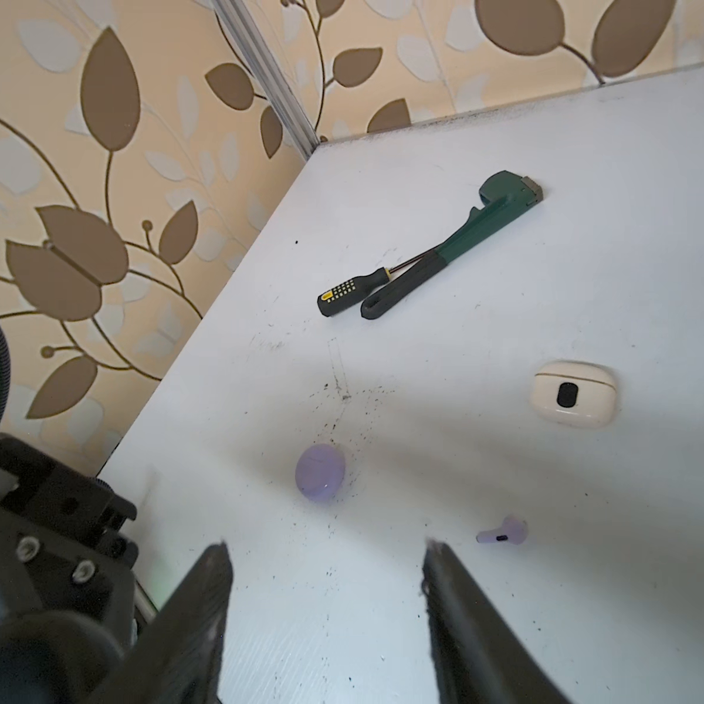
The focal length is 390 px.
Q: If you convert top-origin pixel y to y-up coordinates using y' = height - y, which has the smaller y', the lavender earbud at (504, 531) or the green wrench at (456, 250)?
A: The lavender earbud.
Q: The lavender earbud at (504, 531) never gets reached by a sideways scan starting at the image centre if the scan goes which way, left or right?
A: Left.
Q: If a robot mixed up left and right and fetched what it thought was the right one of the black screwdriver at (348, 291) and the green wrench at (456, 250) in this image, which would it bring, the black screwdriver at (348, 291) or the green wrench at (456, 250)?
A: The black screwdriver.
Q: If the camera pans right, does the lavender earbud at (504, 531) leave the frame later or earlier than whatever is at the centre right now?
A: Later.
Q: To come at the green wrench at (456, 250) from its side facing away from the gripper, should you approach it from its left or right, in the camera's view?
A: Right.
